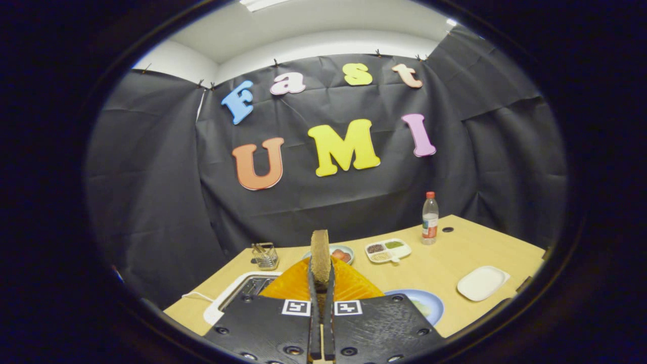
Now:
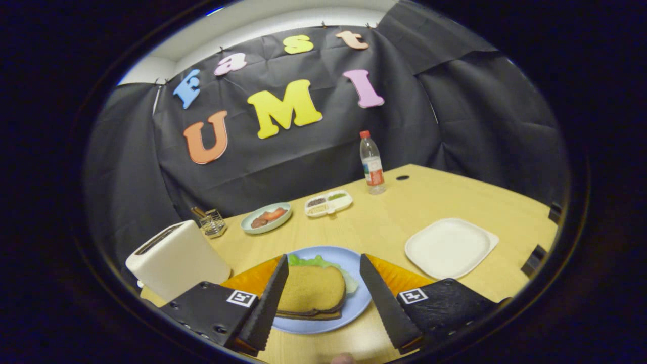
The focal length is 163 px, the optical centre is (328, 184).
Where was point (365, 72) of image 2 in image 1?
[421, 116]
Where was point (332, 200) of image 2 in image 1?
[391, 248]
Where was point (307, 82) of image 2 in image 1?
[369, 122]
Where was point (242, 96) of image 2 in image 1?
[302, 126]
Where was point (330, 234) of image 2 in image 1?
[398, 280]
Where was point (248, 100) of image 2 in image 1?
[309, 132]
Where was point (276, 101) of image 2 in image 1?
[338, 140]
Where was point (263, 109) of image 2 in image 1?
[324, 146]
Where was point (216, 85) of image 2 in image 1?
[272, 105]
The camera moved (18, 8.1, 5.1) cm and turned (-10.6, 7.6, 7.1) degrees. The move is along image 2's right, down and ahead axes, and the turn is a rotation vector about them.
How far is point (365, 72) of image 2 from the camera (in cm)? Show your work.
In image 1: (421, 116)
Lens distortion: too large to triangulate
Depth by eye ≈ 72.7 cm
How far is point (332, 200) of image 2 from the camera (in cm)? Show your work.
In image 1: (391, 248)
Lens distortion: too large to triangulate
Depth by eye ≈ 57.7 cm
